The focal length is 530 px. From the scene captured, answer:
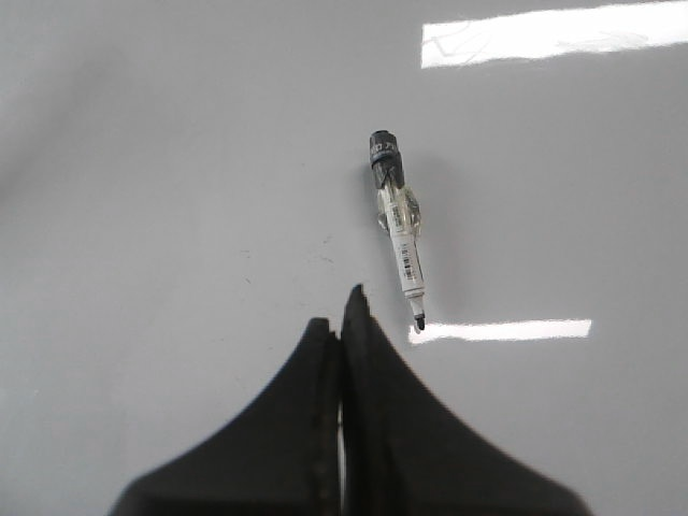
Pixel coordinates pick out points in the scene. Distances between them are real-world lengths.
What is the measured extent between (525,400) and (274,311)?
0.172m

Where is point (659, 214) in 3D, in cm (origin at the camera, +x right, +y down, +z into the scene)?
(21.3, -1.5, 36.2)

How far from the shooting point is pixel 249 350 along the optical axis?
0.356 m

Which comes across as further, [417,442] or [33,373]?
[33,373]

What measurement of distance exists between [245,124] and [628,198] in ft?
0.908

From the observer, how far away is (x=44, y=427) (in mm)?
349

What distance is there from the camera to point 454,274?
14.18 inches

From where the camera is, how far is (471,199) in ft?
1.224

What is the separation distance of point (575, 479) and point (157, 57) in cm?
41.6

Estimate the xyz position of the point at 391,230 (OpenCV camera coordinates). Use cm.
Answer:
(3.1, -0.4, 35.2)

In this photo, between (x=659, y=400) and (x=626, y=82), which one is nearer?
(x=659, y=400)

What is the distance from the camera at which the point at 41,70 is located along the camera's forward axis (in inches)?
16.58

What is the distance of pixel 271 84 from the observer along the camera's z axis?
406 millimetres

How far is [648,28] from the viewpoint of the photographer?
1.307 feet

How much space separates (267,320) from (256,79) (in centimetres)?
18.5

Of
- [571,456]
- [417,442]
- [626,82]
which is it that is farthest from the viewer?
[626,82]

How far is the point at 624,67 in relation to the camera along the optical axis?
1.283 feet
